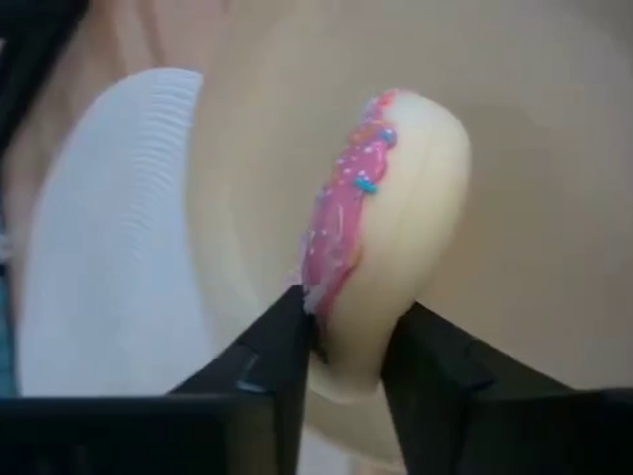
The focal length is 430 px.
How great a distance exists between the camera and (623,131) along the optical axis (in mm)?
116

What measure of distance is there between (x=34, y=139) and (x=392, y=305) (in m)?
0.437

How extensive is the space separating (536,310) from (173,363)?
0.634 feet

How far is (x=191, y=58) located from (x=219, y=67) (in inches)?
3.02

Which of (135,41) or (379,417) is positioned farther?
(135,41)

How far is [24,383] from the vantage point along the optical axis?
385 millimetres

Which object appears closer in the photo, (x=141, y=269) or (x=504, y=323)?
(x=504, y=323)

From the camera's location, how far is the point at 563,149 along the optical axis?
0.125 metres

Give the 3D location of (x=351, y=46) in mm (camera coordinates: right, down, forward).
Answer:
(14, -75, 168)

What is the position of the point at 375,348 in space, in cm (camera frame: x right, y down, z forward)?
(1.2, 2.3, 8.9)

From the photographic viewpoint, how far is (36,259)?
15.03 inches

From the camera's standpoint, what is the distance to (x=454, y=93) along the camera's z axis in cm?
14.6

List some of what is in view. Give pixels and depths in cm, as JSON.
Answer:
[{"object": "plain underside", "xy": [396, 310], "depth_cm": 8.6}, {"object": "pink-iced donut", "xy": [383, 238], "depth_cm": 8.1}]

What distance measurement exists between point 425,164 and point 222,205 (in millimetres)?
124

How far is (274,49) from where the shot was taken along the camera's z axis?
178 mm

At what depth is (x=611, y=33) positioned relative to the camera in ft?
0.385

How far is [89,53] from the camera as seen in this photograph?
33.3 centimetres

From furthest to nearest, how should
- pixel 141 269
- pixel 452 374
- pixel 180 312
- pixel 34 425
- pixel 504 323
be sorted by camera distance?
pixel 141 269
pixel 180 312
pixel 504 323
pixel 452 374
pixel 34 425
